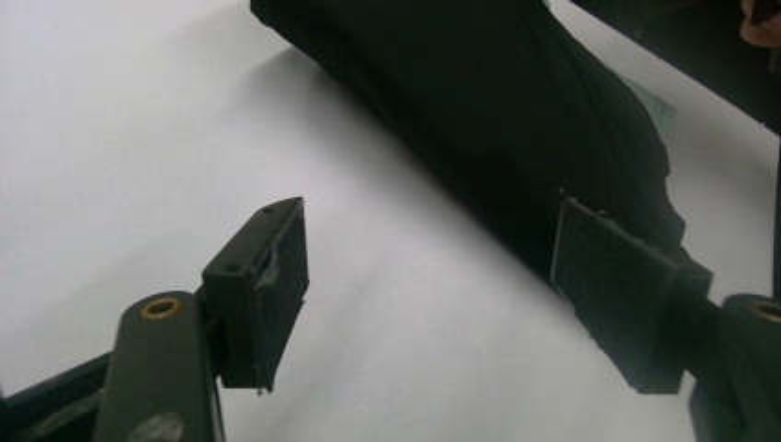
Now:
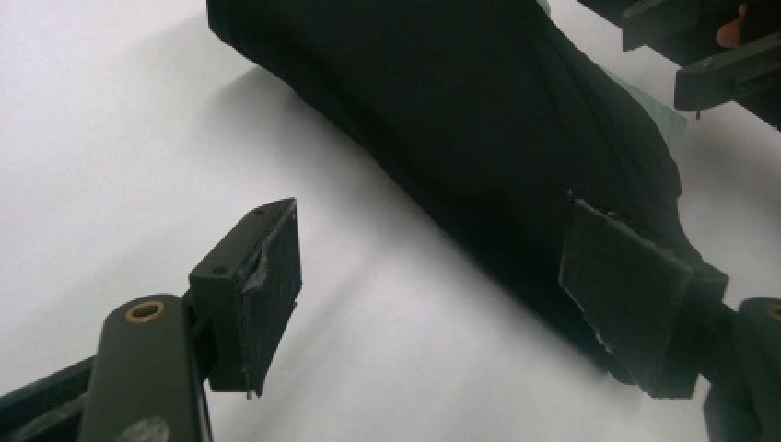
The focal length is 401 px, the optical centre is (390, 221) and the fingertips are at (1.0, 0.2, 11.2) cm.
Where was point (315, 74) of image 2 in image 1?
[344, 51]
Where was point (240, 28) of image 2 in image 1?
[280, 9]
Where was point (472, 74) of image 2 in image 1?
[480, 55]
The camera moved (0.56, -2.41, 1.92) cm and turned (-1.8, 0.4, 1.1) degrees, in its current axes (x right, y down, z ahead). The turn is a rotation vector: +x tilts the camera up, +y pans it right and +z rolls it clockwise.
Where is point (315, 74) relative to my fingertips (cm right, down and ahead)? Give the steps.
In image 1: (344, 51)
Lens distortion: small
Without the rotation = (344, 51) rotated by (1.8, -0.4, -1.1) degrees = (337, 37)
Parallax in y = 37 - 74 = -37 px
Pixels from centre = 37 - 221 = -184 px
Depth = (focal length * move down - pixels from centre * move ahead) / parallax = (401 * (-2.41) - (-184) * 1.92) / (-37) = (-966.41 - (-353.28)) / (-37) = -613.13 / (-37) = 16.6 cm
Right of the camera = (x - centre x) * depth / focal length = (315 - 390) * 16.6 / 401 = -3.1 cm
Down from the camera = (y - centre y) * depth / focal length = (74 - 221) * 16.6 / 401 = -6.1 cm
From the fingertips = (right, down, depth) - fingertips = (-3.1, -6.1, 16.6) - (1.0, 0.2, 11.2) = (-4.1, -6.3, 5.4) cm
Would the fingertips close on that exact spot? no
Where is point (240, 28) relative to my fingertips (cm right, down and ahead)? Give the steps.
In image 1: (280, 9)
Lens distortion: small
Without the rotation = (280, 9) rotated by (1.8, -0.4, -1.1) degrees = (271, -6)
Parallax in y = -6 - 28 = -34 px
Pixels from centre = -6 - 221 = -227 px
Depth = (focal length * move down - pixels from centre * move ahead) / parallax = (401 * (-2.41) - (-227) * 1.92) / (-34) = (-966.41 - (-435.84)) / (-34) = -530.57 / (-34) = 15.6 cm
Right of the camera = (x - centre x) * depth / focal length = (240 - 390) * 15.6 / 401 = -5.8 cm
Down from the camera = (y - centre y) * depth / focal length = (28 - 221) * 15.6 / 401 = -7.5 cm
From the fingertips = (right, down, depth) - fingertips = (-5.8, -7.5, 15.6) - (1.0, 0.2, 11.2) = (-6.8, -7.7, 4.4) cm
Would the fingertips close on that exact spot? no
